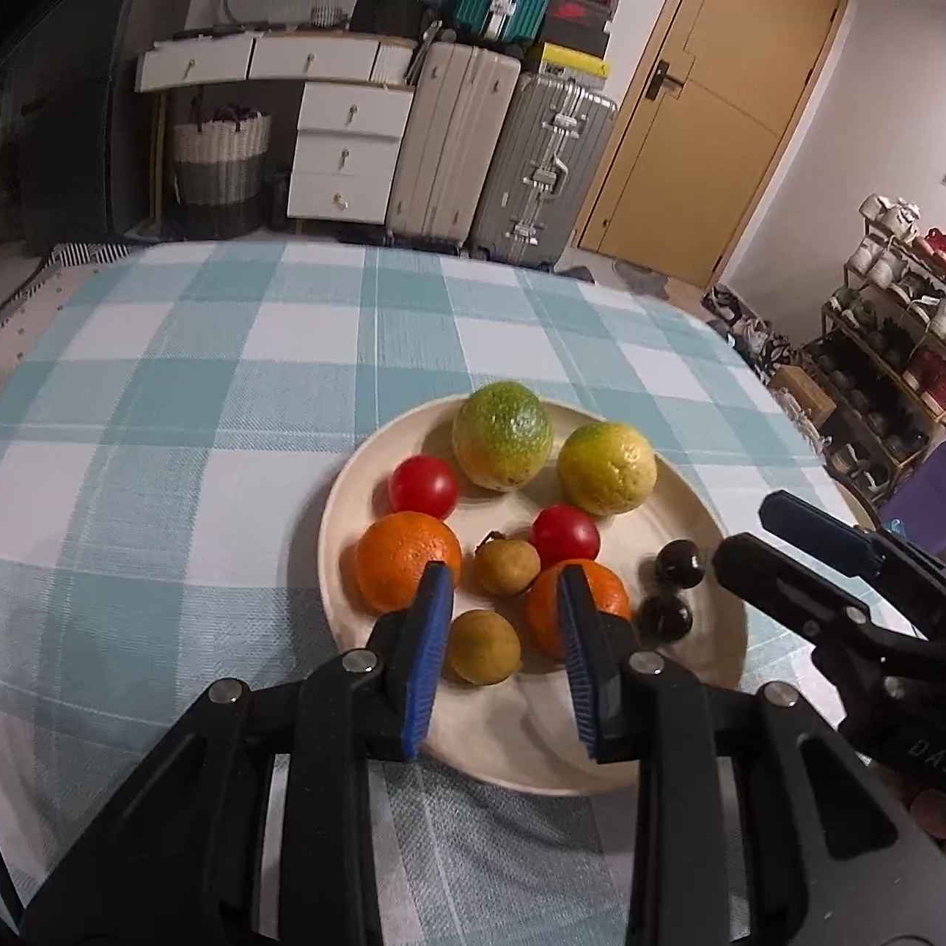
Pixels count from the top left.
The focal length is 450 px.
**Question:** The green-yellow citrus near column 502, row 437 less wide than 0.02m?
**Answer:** no

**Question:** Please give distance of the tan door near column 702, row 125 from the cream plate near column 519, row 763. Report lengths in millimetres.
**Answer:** 2397mm

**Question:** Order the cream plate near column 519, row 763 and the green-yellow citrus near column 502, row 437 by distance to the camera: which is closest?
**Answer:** the cream plate

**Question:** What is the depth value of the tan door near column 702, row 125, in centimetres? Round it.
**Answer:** 156cm

